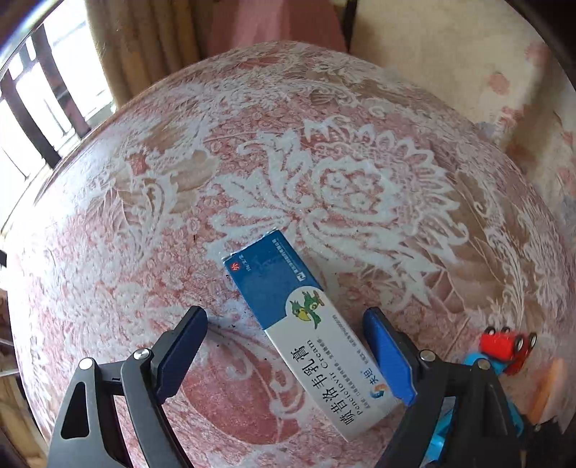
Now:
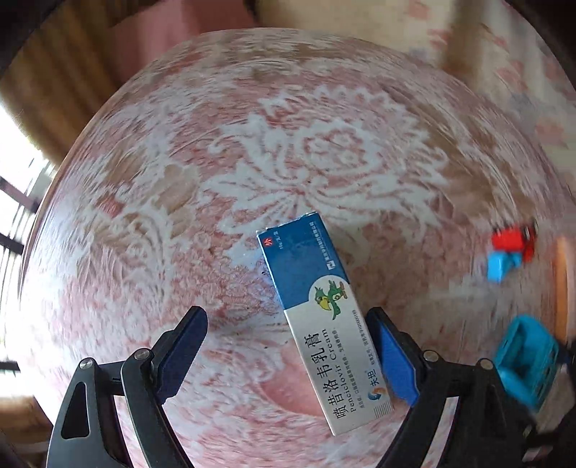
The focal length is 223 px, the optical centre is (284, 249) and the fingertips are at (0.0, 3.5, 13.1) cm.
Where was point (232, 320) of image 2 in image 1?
[183, 305]
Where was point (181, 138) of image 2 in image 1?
[220, 129]
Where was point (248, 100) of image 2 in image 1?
[294, 117]
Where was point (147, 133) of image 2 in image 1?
[197, 114]
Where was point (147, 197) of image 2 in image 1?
[169, 170]
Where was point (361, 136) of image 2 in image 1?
[385, 185]
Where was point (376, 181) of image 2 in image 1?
[377, 233]
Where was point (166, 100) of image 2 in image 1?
[226, 91]
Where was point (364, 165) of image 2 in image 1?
[372, 214]
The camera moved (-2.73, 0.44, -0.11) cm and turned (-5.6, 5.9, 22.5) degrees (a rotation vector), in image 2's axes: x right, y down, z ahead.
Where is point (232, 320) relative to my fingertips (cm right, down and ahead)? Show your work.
Same point in image 1: (183, 305)
Lens distortion: too large to triangulate
Estimated depth ≈ 11.6 cm
Right of the camera ≈ -2.9 cm
Down from the camera ≈ 3.9 cm
Offset = (right, down, depth) − fingertips = (-2.9, 3.9, 11.6) − (0.0, 3.5, 13.1) = (-2.9, 0.4, -1.5) cm
Between the fingers? maybe
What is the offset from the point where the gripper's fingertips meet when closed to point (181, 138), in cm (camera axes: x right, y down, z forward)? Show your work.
Same point in image 1: (220, 129)
Lens distortion: noticeable, but triangulation still works here
Corrected for the turn = (220, 129) rotated by (5.6, -5.9, -22.5) degrees = (140, 136)
Parallax in x = 140 − 181 = -41 px
Pixels from centre = 140 − 284 = -144 px
Depth = (focal length × move right − pixels from centre × move ahead) / parallax = (223 × (-2.73) − (-144) × (-0.11)) / (-41) = (-608.79 − 15.84) / (-41) = -624.63 / (-41) = 15.2 cm
Right of the camera ≈ -8.5 cm
Down from the camera ≈ -9.2 cm
Offset = (right, down, depth) − fingertips = (-8.5, -9.2, 15.2) − (0.0, 3.5, 13.1) = (-8.5, -12.7, 2.1) cm
Between the fingers? no
